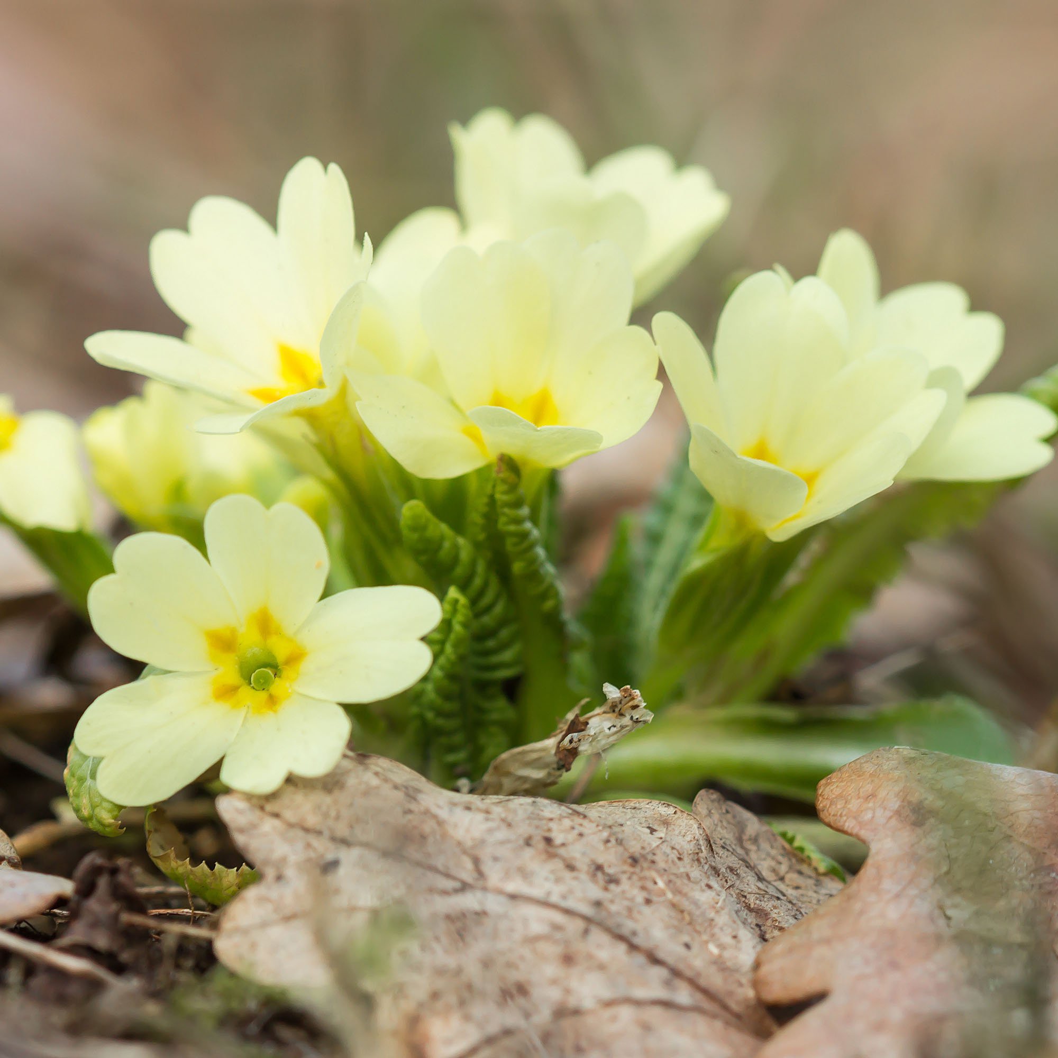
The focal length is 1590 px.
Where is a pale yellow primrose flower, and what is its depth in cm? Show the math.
Pixel: (242, 655)
Edge pixels: (74, 731), (420, 588)
Span in pixels = √((420 − 74)² + (731 − 588)²) = 374 px
True span ≈ 3.1 cm
Distance = focal length × true span / span in pixels = 1590 × 3.1 / 374 = 13.2 cm
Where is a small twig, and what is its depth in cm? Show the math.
Pixel: (566, 745)
Edge pixels: (473, 791), (642, 700)
Span in pixels = √((642 − 473)² + (791 − 700)²) = 192 px
True span ≈ 1.7 cm
Distance = focal length × true span / span in pixels = 1590 × 1.7 / 192 = 14.1 cm
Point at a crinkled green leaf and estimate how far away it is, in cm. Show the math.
Pixel: (537, 614)
Edge pixels: (508, 458), (552, 729)
Span in pixels = √((552 − 508)² + (729 − 458)²) = 275 px
True span ≈ 2.8 cm
Distance = focal length × true span / span in pixels = 1590 × 2.8 / 275 = 16.2 cm
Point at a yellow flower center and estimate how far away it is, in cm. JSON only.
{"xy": [254, 663], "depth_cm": 13.4}
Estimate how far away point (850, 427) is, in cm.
14.5
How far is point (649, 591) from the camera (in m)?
0.182
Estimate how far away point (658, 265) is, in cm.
17.1
